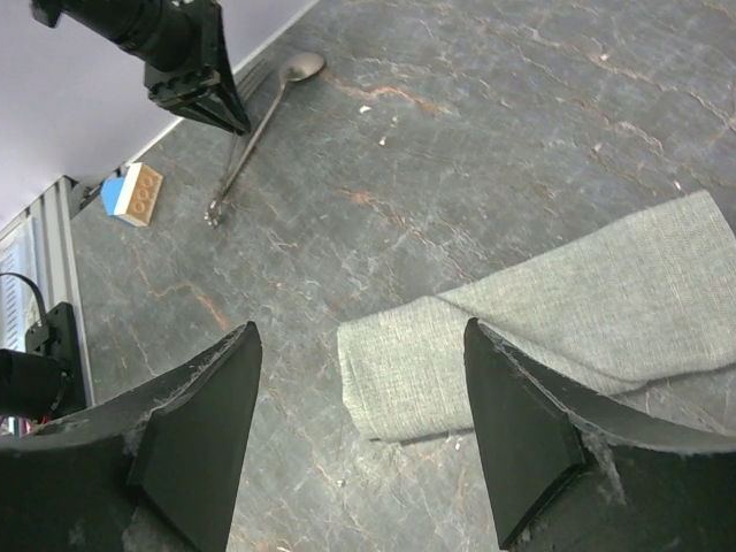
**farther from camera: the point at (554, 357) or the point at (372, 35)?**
That would be the point at (372, 35).

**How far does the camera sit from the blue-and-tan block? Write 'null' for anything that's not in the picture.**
541 mm.

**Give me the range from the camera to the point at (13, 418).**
Approximately 480 mm.

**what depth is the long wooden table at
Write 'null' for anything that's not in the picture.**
null

